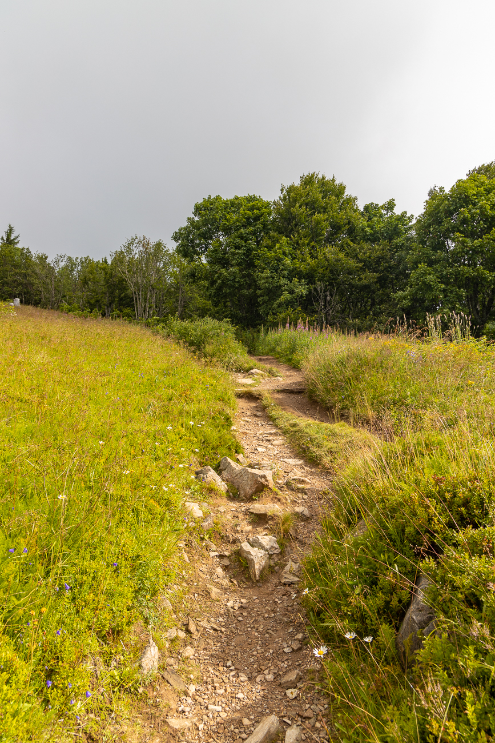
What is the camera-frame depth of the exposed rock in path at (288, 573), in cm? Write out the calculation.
Edges: (290, 559), (290, 584)
Physical size across the view ≈ 25.3 cm
Apparent size = 584 − 559 = 25 px
Focal length ≈ 320 px
Depth = focal length × physical size / apparent size = 320 × 25.3 / 25 = 323.8 cm
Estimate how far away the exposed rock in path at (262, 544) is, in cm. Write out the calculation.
Edges: (248, 537), (280, 553)
Physical size across the view ≈ 38.3 cm
Apparent size = √((280 − 248)² + (553 − 537)²) = 36 px
Depth = focal length × physical size / apparent size = 320 × 38.3 / 36 = 340.4 cm
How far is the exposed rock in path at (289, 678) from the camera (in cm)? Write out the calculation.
Edges: (281, 679), (301, 679)
Physical size across the view ≈ 14.2 cm
Apparent size = 301 − 281 = 20 px
Depth = focal length × physical size / apparent size = 320 × 14.2 / 20 = 227.2 cm
